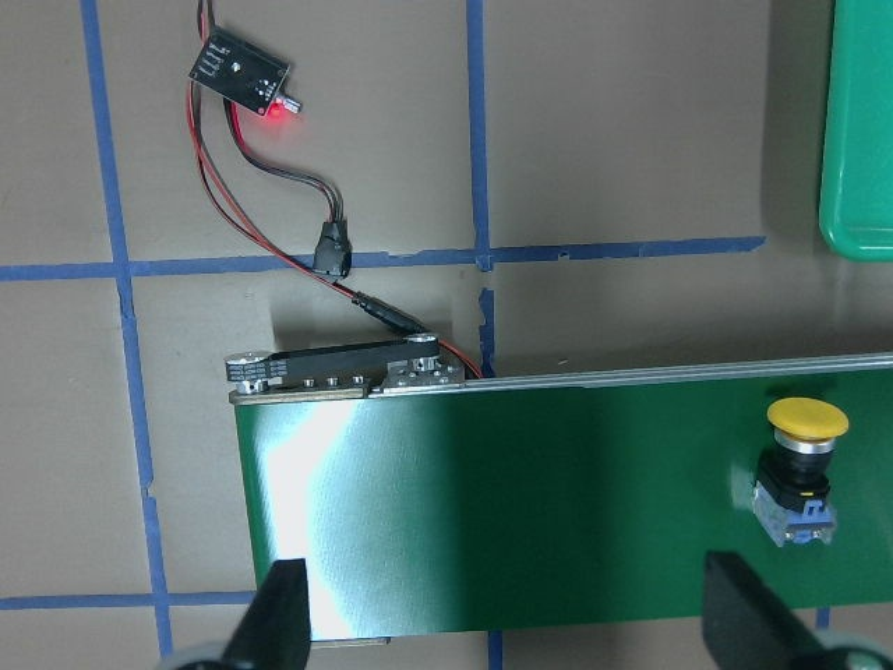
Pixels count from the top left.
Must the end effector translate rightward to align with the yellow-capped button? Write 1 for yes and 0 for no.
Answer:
1
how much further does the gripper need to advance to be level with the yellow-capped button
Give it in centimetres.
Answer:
19.8cm
